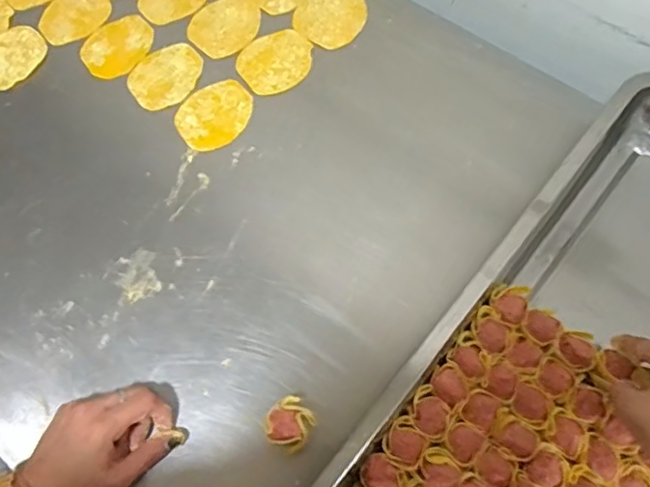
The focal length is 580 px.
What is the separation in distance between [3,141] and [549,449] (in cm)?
58.8

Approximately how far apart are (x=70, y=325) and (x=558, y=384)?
1.374ft

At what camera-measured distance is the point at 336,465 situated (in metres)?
0.446

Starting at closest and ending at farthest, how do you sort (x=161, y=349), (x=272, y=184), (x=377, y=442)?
(x=377, y=442) → (x=161, y=349) → (x=272, y=184)

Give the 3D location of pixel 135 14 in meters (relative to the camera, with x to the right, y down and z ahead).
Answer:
(-0.217, -0.263, 0.639)

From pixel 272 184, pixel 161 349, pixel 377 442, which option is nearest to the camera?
pixel 377 442

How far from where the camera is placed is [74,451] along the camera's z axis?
444mm

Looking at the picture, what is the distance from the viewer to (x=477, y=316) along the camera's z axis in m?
0.496

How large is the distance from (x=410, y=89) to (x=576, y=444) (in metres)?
0.348

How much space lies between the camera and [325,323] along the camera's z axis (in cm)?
53.3

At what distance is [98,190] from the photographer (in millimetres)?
571

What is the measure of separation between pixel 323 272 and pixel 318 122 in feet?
0.509

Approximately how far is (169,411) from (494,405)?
260mm

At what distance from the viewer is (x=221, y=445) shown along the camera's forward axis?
49.9 centimetres

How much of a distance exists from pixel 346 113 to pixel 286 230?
0.452 ft

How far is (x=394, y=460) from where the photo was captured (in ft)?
1.511

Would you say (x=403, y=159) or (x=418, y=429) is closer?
(x=418, y=429)

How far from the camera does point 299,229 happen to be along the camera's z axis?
0.559 m

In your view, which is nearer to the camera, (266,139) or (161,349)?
(161,349)

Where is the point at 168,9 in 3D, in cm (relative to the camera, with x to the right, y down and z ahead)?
(-17.8, -26.6, 63.5)

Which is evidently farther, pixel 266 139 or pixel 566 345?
pixel 266 139

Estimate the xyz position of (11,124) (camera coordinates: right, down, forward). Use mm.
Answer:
(-337, -128, 598)

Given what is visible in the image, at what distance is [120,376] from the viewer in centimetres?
51.0
